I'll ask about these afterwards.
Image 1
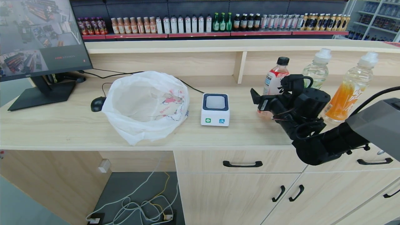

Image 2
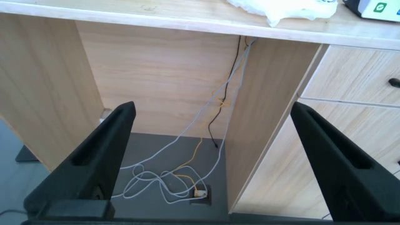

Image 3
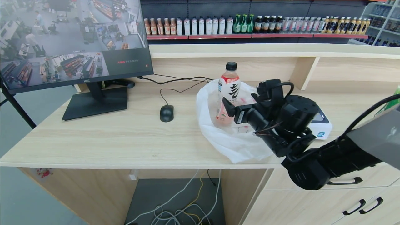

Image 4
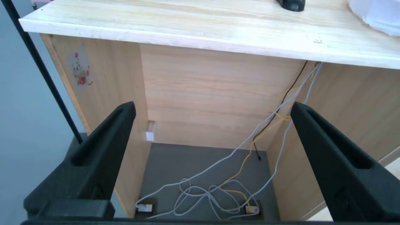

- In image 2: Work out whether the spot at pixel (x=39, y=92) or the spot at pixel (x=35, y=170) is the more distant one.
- the spot at pixel (x=35, y=170)
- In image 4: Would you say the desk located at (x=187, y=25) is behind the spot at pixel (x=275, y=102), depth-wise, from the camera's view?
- no
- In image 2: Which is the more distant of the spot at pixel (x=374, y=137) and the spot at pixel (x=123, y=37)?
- the spot at pixel (x=123, y=37)
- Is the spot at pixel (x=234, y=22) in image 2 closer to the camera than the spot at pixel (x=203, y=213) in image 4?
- yes
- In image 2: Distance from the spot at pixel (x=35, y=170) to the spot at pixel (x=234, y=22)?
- roughly 1.371 metres
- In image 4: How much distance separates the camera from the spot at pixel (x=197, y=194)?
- roughly 1.149 metres
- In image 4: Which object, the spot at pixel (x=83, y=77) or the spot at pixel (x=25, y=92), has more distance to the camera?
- the spot at pixel (x=25, y=92)
